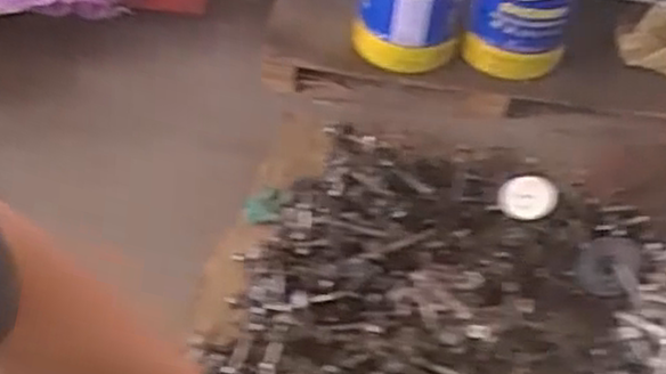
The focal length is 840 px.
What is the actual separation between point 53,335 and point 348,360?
94.5cm

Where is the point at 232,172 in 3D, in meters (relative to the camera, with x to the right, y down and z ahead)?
(-0.248, -0.035, 2.070)

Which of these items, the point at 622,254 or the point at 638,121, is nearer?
the point at 622,254

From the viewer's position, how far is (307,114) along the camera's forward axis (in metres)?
2.165

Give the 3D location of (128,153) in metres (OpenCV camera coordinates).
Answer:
(-0.518, -0.085, 2.125)

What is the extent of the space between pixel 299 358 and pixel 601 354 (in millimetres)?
542

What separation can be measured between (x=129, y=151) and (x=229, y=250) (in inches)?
22.01

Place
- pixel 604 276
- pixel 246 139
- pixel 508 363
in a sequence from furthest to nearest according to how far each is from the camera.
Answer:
pixel 246 139 → pixel 604 276 → pixel 508 363

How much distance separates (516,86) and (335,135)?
0.502 meters

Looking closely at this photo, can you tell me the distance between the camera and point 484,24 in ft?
6.392

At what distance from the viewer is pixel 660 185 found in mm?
1655

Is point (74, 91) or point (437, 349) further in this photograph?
point (74, 91)

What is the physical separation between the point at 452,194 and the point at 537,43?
47.8 cm

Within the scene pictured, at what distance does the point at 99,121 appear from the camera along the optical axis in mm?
2135

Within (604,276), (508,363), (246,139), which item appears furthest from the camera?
(246,139)

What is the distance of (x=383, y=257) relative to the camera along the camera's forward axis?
1528 millimetres

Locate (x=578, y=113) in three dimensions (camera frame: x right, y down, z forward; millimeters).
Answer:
(600, -180, 2081)

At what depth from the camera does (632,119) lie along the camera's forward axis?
2081 millimetres

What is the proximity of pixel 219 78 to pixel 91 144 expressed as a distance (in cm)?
36.6

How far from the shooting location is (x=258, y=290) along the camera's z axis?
5.001ft

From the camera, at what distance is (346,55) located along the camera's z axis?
2.102 meters

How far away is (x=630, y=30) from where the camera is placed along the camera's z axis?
2089 millimetres

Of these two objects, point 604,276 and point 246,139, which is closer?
point 604,276
